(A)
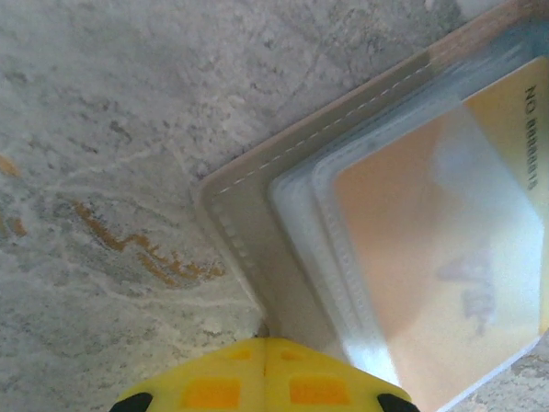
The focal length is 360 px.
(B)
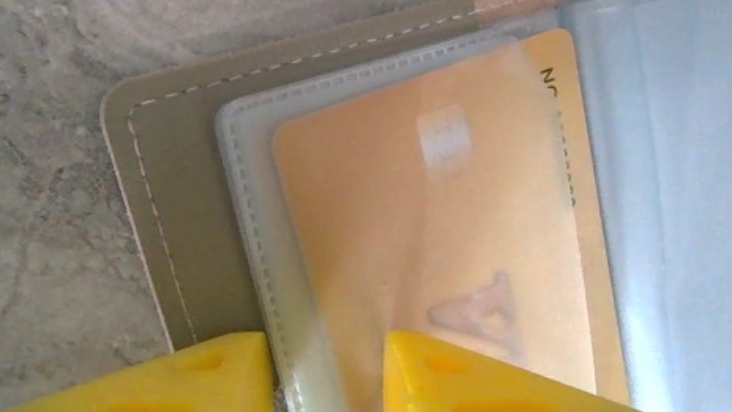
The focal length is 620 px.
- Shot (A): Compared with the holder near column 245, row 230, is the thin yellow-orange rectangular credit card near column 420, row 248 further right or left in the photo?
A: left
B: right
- B
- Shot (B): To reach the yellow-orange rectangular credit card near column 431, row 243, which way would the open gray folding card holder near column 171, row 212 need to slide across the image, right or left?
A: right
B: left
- A
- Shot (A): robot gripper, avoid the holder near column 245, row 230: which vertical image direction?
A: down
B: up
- A
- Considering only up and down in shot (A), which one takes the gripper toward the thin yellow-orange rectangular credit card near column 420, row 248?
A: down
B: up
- B
